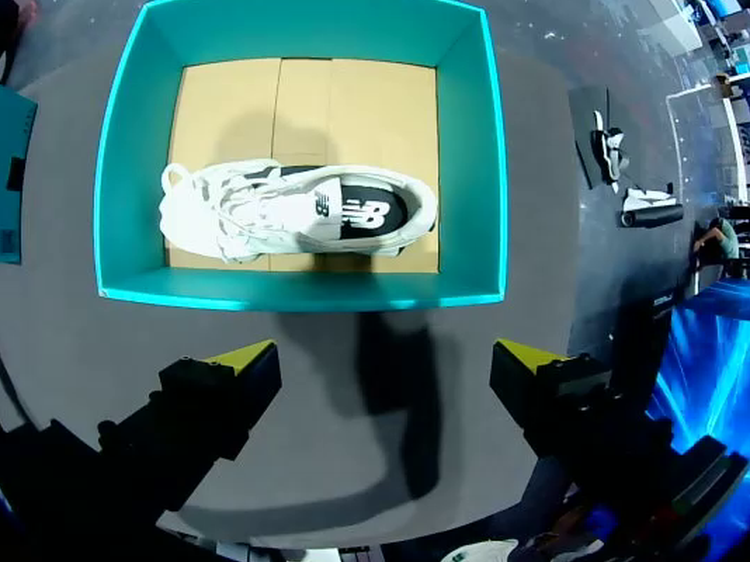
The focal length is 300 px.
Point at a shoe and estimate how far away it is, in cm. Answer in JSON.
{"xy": [236, 211], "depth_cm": 24.6}
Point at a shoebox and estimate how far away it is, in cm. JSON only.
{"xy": [302, 73], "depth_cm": 32.9}
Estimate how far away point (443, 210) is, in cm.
36.4
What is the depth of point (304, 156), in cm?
33.7
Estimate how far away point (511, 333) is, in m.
0.414
